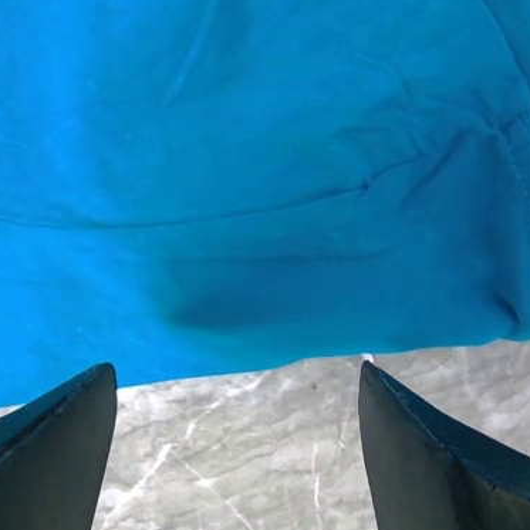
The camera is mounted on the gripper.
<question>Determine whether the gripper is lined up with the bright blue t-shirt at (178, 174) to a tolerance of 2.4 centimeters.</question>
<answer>nope</answer>
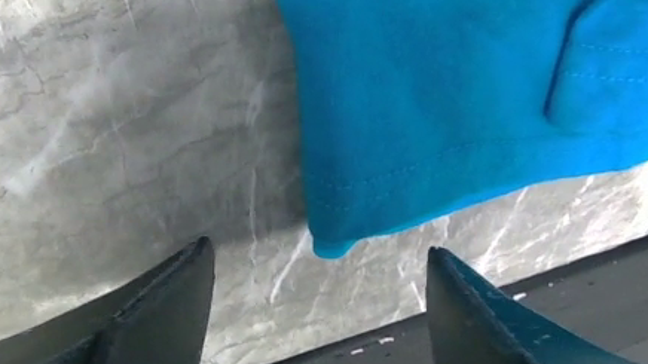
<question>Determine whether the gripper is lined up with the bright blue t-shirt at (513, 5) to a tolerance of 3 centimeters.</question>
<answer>nope</answer>
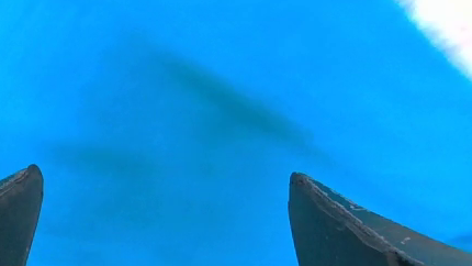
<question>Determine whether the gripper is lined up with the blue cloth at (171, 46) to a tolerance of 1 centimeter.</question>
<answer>nope</answer>
